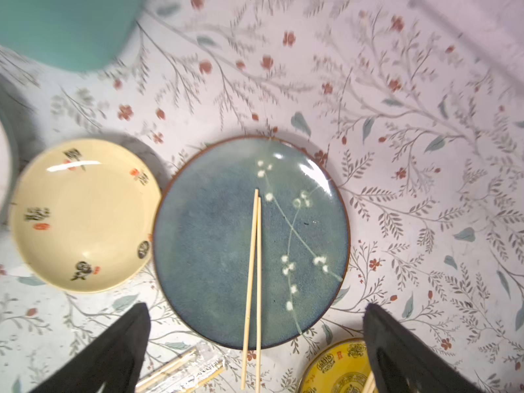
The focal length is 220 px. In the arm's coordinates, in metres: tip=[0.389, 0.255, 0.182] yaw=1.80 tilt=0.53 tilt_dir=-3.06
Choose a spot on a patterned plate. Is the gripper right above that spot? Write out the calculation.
Patterned plate: at (201, 235)
Going straight down, the gripper lands at: (246, 247)
Error right in the picture ≈ -0.050 m
Error up in the picture ≈ 0.014 m
Picture right, in the arm's axes = (cos(yaw), sin(yaw)) = (cos(1.80), sin(1.80)) = (-0.227, 0.974)
Picture up, in the arm's axes = (-sin(yaw), cos(yaw)) = (-0.974, -0.227)
Move = error right × picture right + error up × picture up = -0.050 × (-0.227, 0.974) + 0.014 × (-0.974, -0.227) = (-0.002, -0.052) m
Target = tip + move = (0.389, 0.255) + (-0.002, -0.052) = (0.387, 0.203) m
Distance to move = √((-0.002)² + (-0.052)²) = 0.052 m
Lined up (within 0.02 m)? 0.052 ≥ 0.02, so no
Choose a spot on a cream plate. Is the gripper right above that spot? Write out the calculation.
Cream plate: at (88, 195)
Going straight down, the gripper lands at: (246, 247)
Error right in the picture ≈ -0.178 m
Error up in the picture ≈ 0.055 m
Picture right, in the arm's axes = (cos(yaw), sin(yaw)) = (cos(1.80), sin(1.80)) = (-0.227, 0.974)
Picture up, in the arm's axes = (-sin(yaw), cos(yaw)) = (-0.974, -0.227)
Move = error right × picture right + error up × picture up = -0.178 × (-0.227, 0.974) + 0.055 × (-0.974, -0.227) = (-0.013, -0.186) m
Target = tip + move = (0.389, 0.255) + (-0.013, -0.186) = (0.376, 0.069) m
Distance to move = √((-0.013)² + (-0.186)²) = 0.186 m
Lined up (within 0.02 m)? 0.186 ≥ 0.02, so no
